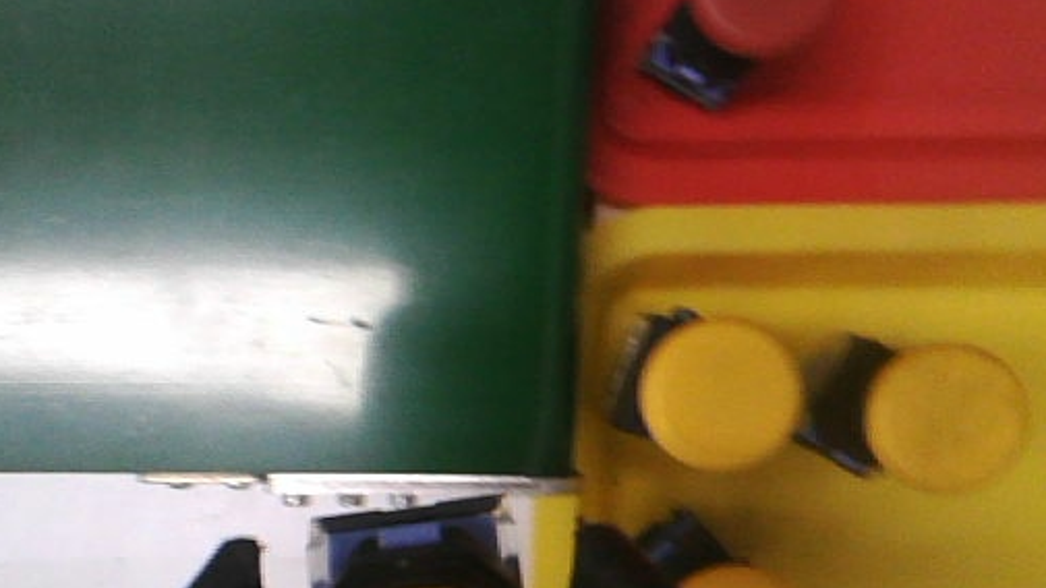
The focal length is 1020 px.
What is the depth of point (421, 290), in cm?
25.9
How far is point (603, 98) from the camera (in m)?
0.316
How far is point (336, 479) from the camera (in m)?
0.260
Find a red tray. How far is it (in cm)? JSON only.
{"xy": [937, 90], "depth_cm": 32.3}
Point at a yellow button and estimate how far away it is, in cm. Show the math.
Position in the image: (719, 390)
Edge pixels: (663, 338), (776, 451)
Size in the image = sqrt((776 - 663)^2 + (451 - 338)^2) = 160 px
Real size ≈ 3.8 cm
Depth = focal length * real size / size in the image = 1020 * 3.8 / 160 = 24.2 cm
